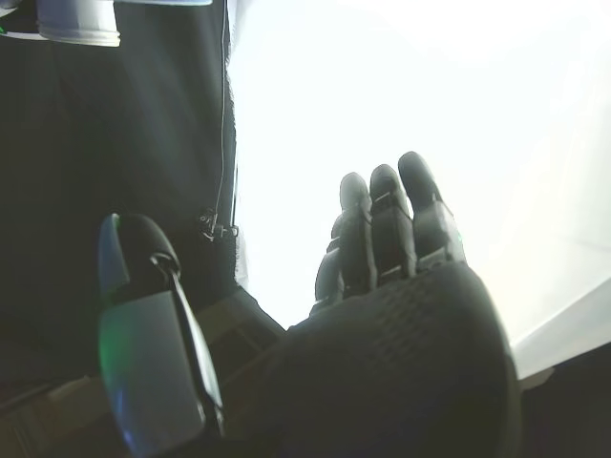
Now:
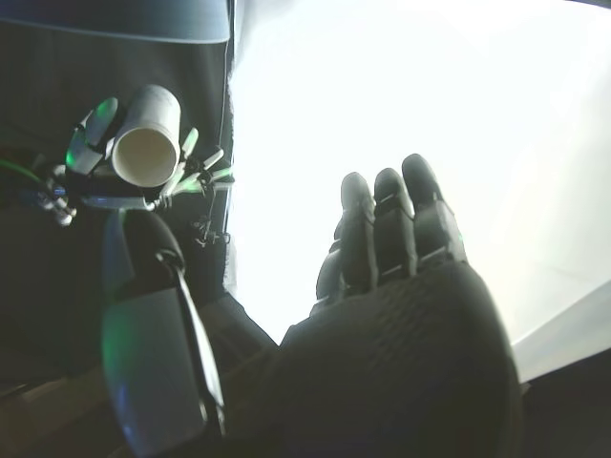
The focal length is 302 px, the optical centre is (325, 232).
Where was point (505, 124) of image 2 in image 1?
[526, 85]
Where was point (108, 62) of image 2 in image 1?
[103, 56]
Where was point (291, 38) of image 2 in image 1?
[288, 14]
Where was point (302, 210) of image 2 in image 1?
[309, 197]
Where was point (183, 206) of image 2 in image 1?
[189, 199]
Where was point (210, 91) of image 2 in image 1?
[209, 79]
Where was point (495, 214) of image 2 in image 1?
[517, 186]
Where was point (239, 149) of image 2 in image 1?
[241, 138]
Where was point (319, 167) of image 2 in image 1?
[324, 150]
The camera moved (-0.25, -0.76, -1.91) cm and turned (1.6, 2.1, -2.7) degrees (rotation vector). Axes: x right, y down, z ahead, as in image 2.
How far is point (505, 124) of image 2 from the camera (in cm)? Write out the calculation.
In image 1: (526, 85)
Lens distortion: too large to triangulate
Estimated depth ~ 25.4 cm
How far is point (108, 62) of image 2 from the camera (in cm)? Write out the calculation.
In image 1: (103, 56)
Lens distortion: too large to triangulate
Estimated depth ~ 51.7 cm
